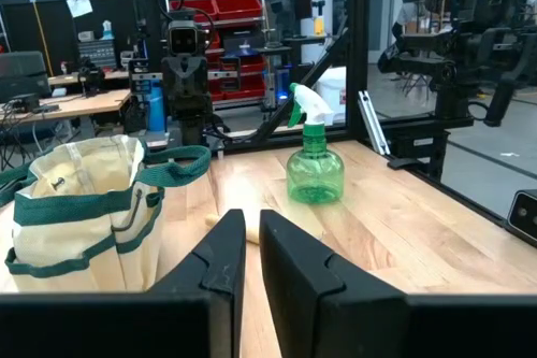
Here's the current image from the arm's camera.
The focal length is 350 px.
Operator: If arms enter from the left and right edges of the photo and the nearer arm always does the grasp, should the right arm take the bag at (88,197)?
Robot: no
Operator: Would the horizontal pixel coordinate of the centre be larger than that of the bag at (88,197)?
Robot: yes
